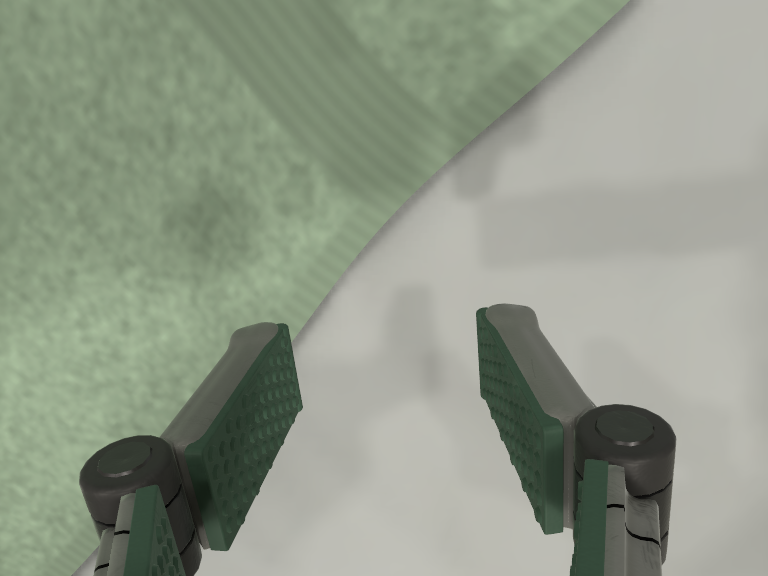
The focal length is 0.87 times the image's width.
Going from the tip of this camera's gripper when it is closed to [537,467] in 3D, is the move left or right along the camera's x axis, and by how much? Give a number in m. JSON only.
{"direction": "right", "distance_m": 0.027}

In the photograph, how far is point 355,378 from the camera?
0.862 feet

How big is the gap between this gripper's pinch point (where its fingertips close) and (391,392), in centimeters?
10.8

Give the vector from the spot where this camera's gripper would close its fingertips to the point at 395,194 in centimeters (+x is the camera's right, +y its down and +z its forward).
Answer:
(0.4, -5.3, 7.0)

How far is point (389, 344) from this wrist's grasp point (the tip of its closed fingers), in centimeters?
9.8

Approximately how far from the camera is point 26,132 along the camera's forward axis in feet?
0.739

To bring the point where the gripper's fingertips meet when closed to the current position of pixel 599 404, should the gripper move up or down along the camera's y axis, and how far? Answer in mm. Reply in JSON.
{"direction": "down", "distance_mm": 24}

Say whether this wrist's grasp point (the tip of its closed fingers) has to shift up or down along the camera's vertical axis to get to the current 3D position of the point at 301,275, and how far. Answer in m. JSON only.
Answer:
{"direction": "up", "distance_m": 0.026}

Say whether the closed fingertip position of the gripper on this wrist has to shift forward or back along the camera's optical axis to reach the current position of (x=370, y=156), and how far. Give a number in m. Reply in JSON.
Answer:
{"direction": "forward", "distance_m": 0.066}

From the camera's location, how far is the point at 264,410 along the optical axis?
147 mm

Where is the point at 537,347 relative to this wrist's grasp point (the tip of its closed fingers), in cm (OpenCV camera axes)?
(3.2, -0.9, -1.9)

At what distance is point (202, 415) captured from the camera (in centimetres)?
12.7

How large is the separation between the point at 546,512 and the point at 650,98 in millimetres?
149

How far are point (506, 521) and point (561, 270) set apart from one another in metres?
0.119

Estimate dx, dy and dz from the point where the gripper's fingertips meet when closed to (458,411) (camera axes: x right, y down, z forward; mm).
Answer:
(29, 28, 109)

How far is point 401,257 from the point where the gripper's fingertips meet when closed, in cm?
9.2

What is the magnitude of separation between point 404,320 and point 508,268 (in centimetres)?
4.3

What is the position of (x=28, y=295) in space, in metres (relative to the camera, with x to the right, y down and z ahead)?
(-0.133, 0.003, 0.251)

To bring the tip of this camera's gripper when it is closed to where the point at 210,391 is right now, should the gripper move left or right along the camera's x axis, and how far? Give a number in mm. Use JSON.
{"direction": "left", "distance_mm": 35}

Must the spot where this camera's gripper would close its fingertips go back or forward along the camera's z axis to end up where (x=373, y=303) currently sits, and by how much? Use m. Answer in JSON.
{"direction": "forward", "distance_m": 0.091}
